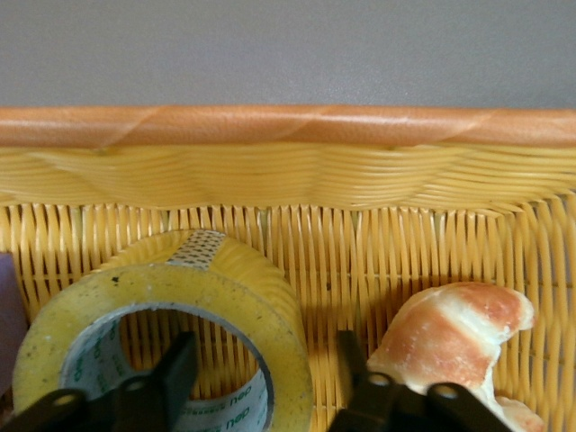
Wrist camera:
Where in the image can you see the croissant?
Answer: (450, 328)
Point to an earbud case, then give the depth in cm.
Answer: Not found
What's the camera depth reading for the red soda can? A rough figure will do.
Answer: Red soda can not found
